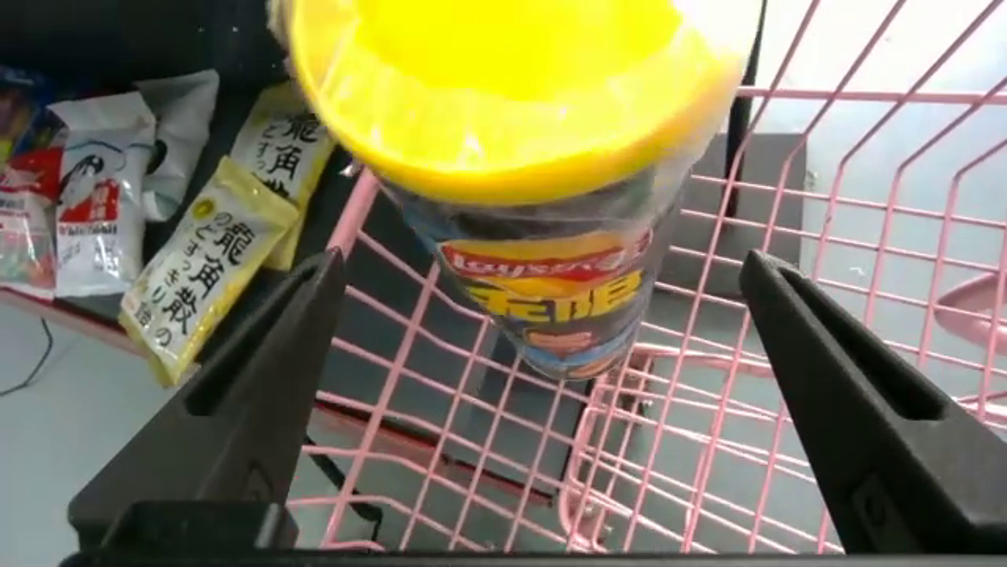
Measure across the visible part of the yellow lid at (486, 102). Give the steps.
Real span: about 5.8 cm
Edge pixels: (310, 102), (724, 102)
Span in pixels = 724 - 310 = 414 px
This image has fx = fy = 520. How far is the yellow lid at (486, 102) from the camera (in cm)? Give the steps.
Depth = focal length * real span / span in pixels = 520 * 5.8 / 414 = 7.3 cm
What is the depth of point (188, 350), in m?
0.448
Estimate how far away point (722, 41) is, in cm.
6.6
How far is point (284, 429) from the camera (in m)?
0.086
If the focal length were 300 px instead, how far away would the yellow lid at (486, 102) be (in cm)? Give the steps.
Depth = focal length * real span / span in pixels = 300 * 5.8 / 414 = 4.2 cm
